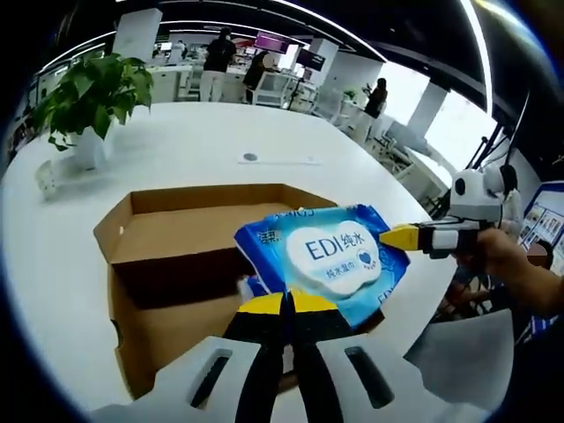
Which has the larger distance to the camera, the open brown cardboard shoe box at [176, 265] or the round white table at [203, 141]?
The round white table.

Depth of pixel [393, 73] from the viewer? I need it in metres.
3.696 metres.

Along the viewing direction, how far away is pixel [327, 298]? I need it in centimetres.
12.4 centimetres.

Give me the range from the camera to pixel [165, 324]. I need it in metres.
0.166 metres.

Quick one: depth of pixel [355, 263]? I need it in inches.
6.1 inches.

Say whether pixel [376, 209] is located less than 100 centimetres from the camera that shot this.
Yes.

